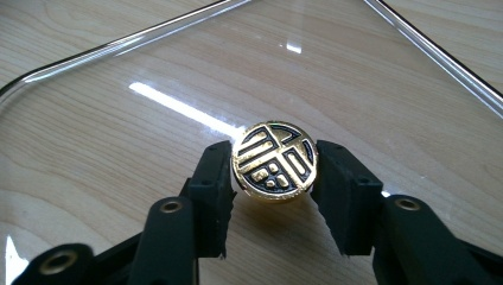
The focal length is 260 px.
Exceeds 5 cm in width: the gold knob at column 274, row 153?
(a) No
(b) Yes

(a) No

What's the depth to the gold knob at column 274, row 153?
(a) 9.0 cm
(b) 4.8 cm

(a) 9.0 cm

